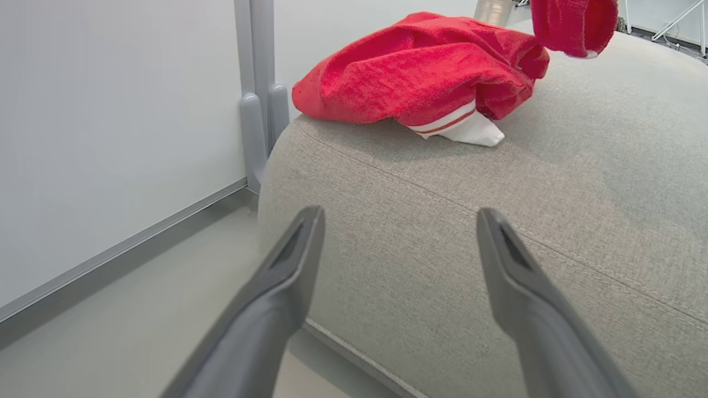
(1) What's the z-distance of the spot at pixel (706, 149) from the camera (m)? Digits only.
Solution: 0.355
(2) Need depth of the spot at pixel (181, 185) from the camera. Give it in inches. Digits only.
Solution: 24.3
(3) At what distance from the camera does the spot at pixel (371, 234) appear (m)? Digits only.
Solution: 0.329
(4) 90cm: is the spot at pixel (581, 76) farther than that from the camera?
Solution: nope
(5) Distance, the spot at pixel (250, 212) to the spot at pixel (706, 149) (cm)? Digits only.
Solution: 70.3
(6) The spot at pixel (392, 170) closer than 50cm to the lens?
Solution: yep
